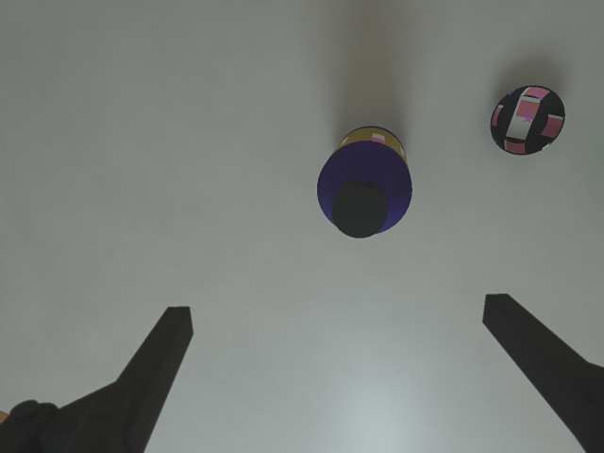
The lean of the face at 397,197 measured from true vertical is 31 deg.
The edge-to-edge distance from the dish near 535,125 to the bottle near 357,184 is 6cm.
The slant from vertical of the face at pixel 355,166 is 32 deg.
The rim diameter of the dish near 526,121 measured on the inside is 5cm.
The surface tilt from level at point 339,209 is 0 deg.
